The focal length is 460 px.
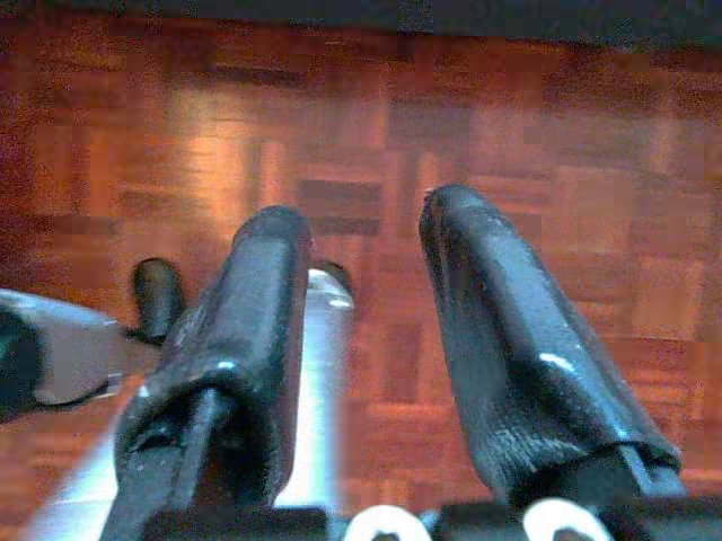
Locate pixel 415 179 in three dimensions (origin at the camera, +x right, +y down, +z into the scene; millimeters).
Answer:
(91, -132, 675)

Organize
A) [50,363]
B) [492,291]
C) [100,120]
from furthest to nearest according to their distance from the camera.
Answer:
[100,120], [50,363], [492,291]

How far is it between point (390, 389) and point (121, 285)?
44.1cm

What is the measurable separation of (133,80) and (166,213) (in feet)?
0.663

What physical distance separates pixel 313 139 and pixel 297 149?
2.8 cm

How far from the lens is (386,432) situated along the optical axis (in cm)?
70.6

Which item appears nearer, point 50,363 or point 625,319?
point 50,363

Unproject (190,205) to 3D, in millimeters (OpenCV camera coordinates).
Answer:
(-247, -93, 675)

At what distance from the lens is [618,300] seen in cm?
70.9

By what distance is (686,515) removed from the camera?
50mm

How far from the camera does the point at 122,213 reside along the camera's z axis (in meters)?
0.675

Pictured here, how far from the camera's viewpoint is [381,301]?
2.251 feet

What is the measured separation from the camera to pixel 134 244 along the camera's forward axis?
68.0cm

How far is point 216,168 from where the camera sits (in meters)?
0.668

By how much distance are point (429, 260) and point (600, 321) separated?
730 mm

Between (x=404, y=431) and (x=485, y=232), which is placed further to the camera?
(x=404, y=431)

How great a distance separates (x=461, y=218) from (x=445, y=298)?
15 mm

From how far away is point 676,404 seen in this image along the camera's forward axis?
28.90 inches

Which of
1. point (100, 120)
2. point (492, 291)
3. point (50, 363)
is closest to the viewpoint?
point (492, 291)

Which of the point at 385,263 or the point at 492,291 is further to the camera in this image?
the point at 385,263

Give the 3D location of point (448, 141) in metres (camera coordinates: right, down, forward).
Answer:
(0.140, -0.189, 0.671)

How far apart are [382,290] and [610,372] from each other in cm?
62.3

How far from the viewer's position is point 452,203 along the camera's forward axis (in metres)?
0.083
